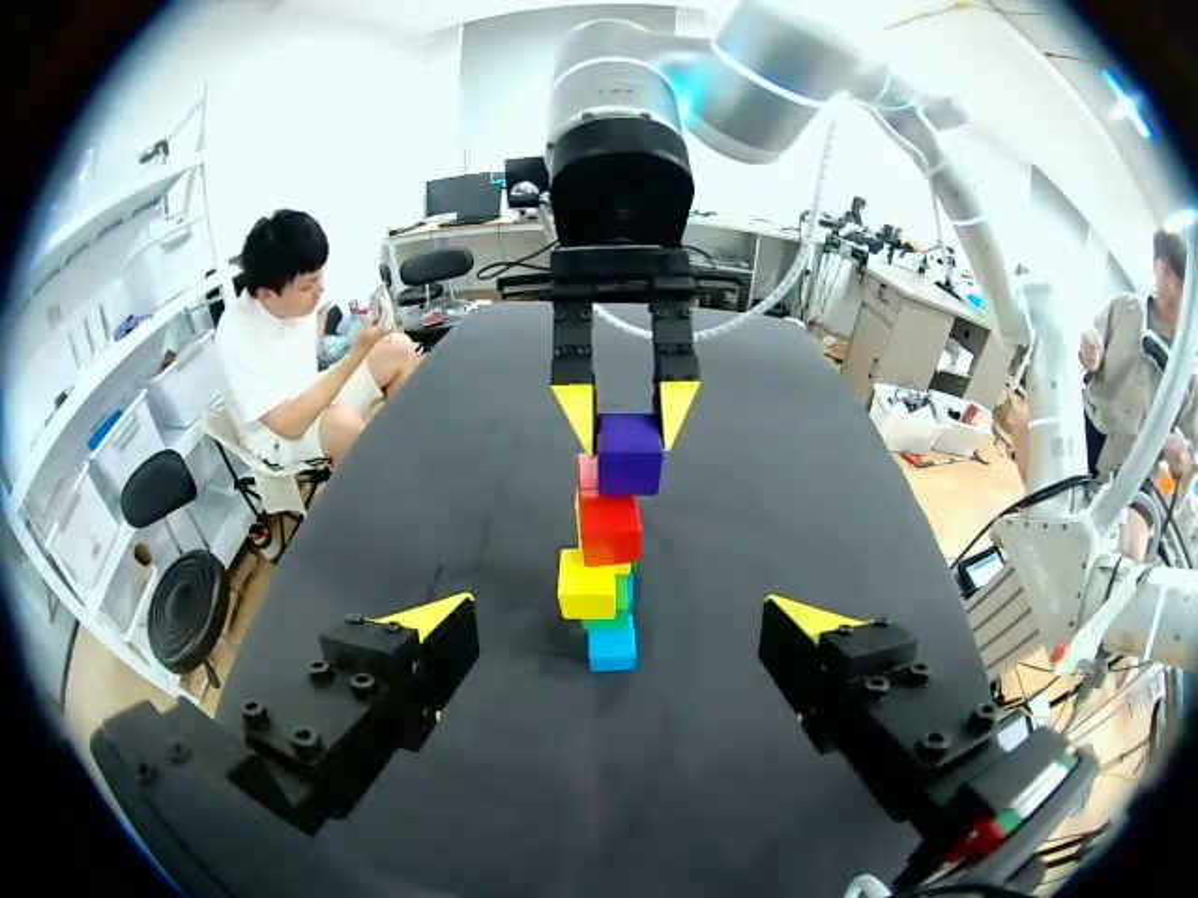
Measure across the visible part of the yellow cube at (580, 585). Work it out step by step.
Actual span ≈ 3.1 cm
Endpoints: (559, 580), (615, 595)
Span in pixels = √((615 - 559)² + (595 - 580)²) = 58 px
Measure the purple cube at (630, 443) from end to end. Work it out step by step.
Actual span ≈ 4.1 cm
Endpoints: (630, 414), (630, 494)
Span in pixels = 494 - 414 = 80 px
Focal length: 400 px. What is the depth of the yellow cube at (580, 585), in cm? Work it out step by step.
Distance = focal length · actual span / span in pixels = 400 · 3.1 / 58 = 21.4 cm
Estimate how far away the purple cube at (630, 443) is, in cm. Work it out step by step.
Distance = focal length · actual span / span in pixels = 400 · 4.1 / 80 = 20.5 cm
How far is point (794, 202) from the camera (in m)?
2.285
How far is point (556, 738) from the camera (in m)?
0.207
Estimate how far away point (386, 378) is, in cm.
113.0
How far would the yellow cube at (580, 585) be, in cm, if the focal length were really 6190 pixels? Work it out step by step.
Distance = focal length · actual span / span in pixels = 6190 · 3.1 / 58 = 330.8 cm
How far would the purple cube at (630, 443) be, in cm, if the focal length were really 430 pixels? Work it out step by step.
Distance = focal length · actual span / span in pixels = 430 · 4.1 / 80 = 22.0 cm
